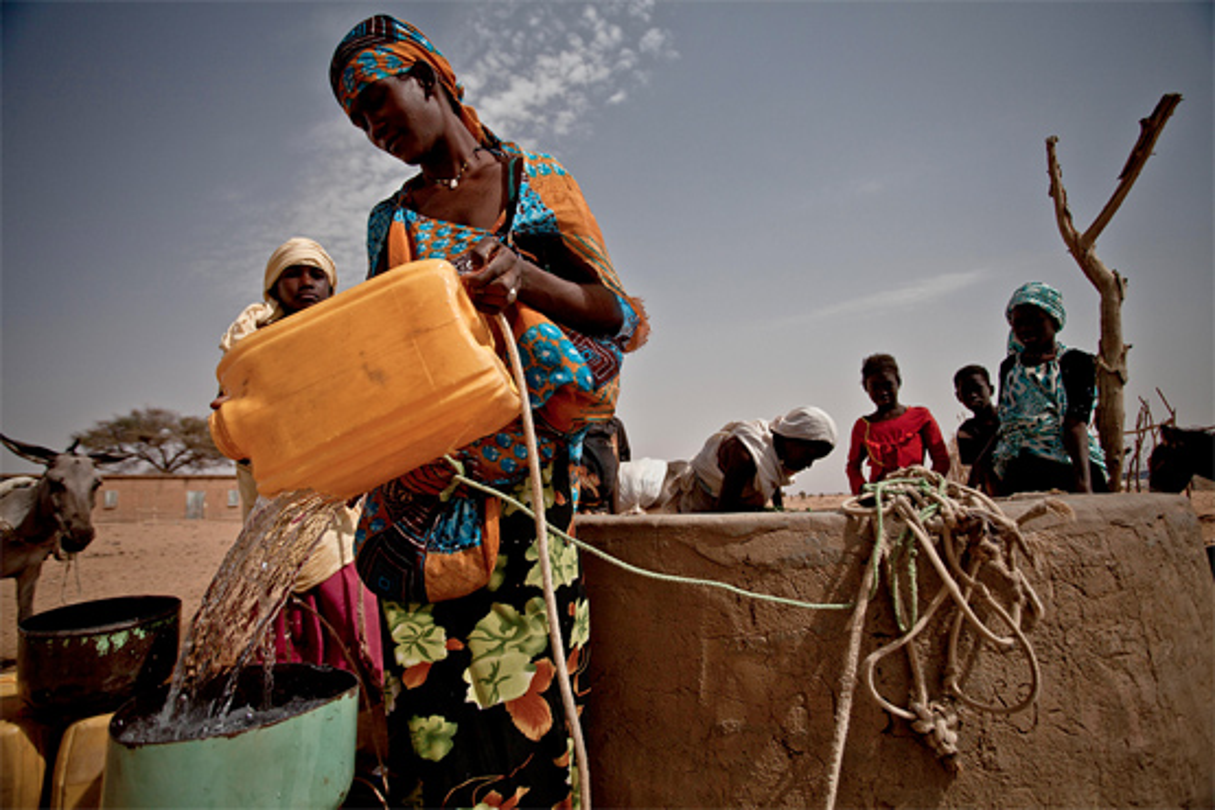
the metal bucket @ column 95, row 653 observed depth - 1642 mm.
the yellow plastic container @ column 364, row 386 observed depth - 943 mm.
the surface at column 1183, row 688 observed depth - 1464 mm.
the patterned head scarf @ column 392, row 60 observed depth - 1164 mm.
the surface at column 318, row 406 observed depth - 949 mm.
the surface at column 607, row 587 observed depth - 1472 mm.
